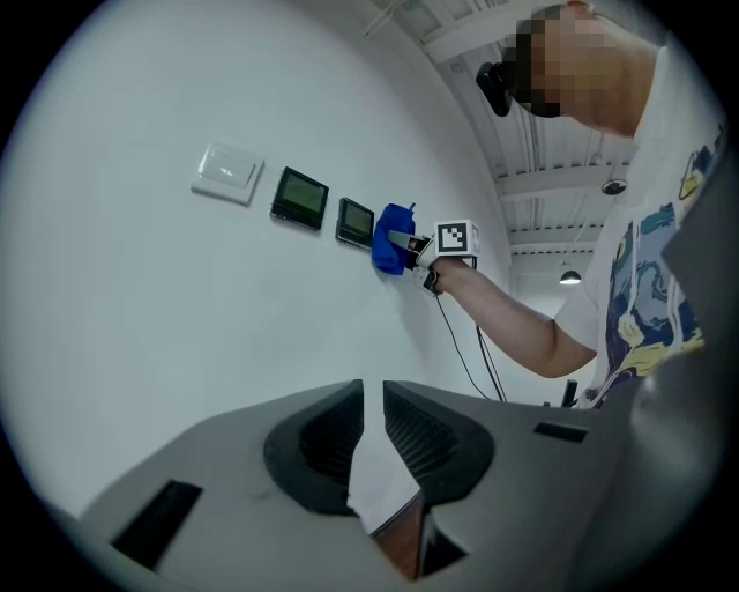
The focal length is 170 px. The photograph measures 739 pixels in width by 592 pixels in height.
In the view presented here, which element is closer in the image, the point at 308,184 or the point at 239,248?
the point at 239,248

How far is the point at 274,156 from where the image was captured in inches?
8.70

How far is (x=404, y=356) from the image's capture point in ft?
1.489

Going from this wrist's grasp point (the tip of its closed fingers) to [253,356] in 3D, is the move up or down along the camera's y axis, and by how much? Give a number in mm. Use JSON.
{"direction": "down", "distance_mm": 34}

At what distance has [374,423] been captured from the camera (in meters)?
0.369

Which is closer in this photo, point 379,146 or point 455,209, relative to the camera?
point 379,146

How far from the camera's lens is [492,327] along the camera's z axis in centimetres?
29.1

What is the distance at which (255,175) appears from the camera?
20.1 centimetres

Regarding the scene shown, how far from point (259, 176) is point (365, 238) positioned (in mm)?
222

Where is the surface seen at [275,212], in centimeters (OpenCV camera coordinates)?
(-14.3, -12.5, 22.8)

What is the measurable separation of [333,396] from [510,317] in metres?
0.337

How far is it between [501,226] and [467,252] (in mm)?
2821

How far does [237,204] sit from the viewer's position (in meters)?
0.195

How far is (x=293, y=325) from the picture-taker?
259mm

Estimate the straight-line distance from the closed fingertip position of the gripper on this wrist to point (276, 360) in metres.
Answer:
0.204

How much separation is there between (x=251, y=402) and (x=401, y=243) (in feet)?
1.320

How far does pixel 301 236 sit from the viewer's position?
0.876ft

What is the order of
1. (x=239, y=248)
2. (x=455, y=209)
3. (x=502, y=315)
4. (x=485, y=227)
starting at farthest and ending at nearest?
(x=485, y=227) → (x=455, y=209) → (x=502, y=315) → (x=239, y=248)

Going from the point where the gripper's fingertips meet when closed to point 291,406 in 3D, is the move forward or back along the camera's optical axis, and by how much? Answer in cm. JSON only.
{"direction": "back", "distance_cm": 4.2}

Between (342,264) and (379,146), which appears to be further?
(379,146)

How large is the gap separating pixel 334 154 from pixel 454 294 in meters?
0.382

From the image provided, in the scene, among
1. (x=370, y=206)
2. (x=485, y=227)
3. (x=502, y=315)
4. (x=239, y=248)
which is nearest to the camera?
(x=239, y=248)

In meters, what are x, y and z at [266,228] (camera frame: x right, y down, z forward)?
(-0.156, -0.100, 0.227)

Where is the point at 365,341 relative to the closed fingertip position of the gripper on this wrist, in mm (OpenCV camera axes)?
(-20, 44, 250)

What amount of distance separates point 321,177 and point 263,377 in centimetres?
35.7

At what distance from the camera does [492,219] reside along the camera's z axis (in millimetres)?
1712

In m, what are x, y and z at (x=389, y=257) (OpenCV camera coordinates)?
(0.042, -0.086, 0.381)
